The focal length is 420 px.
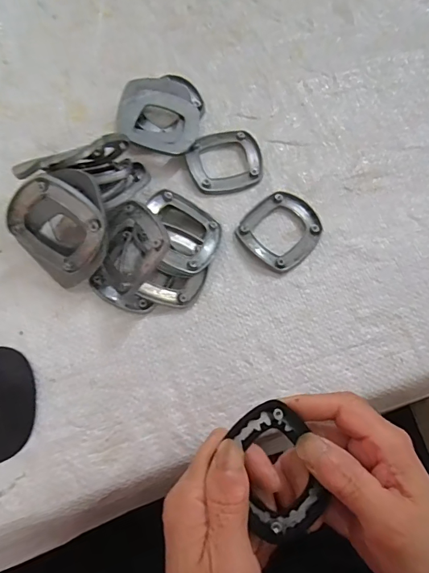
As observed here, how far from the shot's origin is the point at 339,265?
1.058ft

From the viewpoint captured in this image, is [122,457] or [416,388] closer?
[122,457]

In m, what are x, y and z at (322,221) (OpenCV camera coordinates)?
(0.086, -0.052, 0.331)

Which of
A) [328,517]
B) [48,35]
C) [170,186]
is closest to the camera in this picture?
[328,517]

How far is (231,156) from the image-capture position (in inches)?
13.79

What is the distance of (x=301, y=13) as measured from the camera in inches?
16.28

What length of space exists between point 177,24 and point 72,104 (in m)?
0.13

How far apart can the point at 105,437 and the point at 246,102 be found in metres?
0.30

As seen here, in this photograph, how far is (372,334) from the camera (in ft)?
1.00

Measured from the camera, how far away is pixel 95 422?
0.28 meters

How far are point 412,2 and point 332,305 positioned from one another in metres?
0.34

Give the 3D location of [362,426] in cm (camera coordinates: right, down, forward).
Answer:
(7.8, 7.4, 22.1)

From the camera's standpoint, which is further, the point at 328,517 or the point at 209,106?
the point at 209,106

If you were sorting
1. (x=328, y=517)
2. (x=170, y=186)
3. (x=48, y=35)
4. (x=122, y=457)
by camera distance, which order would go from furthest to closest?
(x=48, y=35) → (x=170, y=186) → (x=122, y=457) → (x=328, y=517)

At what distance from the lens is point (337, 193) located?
342mm

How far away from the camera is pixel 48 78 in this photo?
0.37 meters

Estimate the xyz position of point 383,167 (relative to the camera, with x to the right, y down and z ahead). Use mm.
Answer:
(142, -100, 350)

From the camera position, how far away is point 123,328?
29.8 cm

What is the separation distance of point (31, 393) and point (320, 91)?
1.137 feet

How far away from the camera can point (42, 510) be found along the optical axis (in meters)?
0.26

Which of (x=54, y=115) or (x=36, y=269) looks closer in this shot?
(x=36, y=269)

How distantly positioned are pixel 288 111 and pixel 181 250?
171 millimetres

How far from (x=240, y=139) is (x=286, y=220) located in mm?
82
